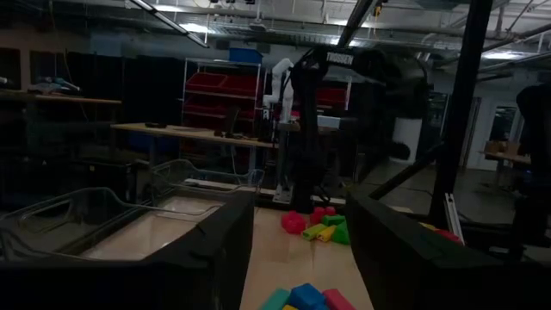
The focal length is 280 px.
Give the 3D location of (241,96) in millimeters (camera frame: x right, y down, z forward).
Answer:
(-441, -739, 3400)

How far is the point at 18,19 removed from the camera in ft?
13.112

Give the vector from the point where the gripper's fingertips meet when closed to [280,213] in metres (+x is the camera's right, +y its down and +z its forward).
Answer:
(-0.003, 0.130, 0.640)

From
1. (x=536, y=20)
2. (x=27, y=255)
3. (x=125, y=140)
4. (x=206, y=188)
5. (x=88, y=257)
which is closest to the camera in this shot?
(x=27, y=255)

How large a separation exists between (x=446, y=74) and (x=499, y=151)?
1496 mm

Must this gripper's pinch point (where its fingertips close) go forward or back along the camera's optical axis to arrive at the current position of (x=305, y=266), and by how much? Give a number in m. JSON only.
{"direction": "forward", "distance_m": 0.394}

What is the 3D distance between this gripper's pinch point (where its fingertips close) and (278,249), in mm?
474

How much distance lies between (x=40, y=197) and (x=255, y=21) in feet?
11.828

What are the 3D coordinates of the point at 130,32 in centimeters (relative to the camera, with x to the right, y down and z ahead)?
(-235.2, -200.1, 441.7)

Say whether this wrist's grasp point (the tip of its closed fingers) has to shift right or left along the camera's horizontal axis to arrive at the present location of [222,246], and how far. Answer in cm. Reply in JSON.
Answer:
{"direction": "left", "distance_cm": 2.3}

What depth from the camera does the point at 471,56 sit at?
671 mm

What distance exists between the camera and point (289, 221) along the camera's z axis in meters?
0.642

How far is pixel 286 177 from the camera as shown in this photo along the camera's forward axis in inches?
34.31

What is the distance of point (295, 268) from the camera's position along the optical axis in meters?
0.494

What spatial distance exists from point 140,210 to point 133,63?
401.5 centimetres

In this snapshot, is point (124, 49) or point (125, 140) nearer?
point (125, 140)

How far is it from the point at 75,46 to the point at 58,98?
1.979 m

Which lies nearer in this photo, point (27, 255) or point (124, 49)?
point (27, 255)

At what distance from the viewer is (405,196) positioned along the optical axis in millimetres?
958

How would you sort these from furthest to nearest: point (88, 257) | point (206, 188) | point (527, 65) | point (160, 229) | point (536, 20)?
point (527, 65) → point (536, 20) → point (206, 188) → point (160, 229) → point (88, 257)

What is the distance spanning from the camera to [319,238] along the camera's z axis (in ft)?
2.014

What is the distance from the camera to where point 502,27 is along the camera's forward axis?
3.978 metres

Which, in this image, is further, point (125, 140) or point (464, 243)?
point (125, 140)

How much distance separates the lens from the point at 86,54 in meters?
4.063

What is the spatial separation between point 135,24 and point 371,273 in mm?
5330

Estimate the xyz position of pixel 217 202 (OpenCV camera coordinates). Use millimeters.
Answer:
(-165, 124, 764)

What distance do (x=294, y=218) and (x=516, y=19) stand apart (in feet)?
16.630
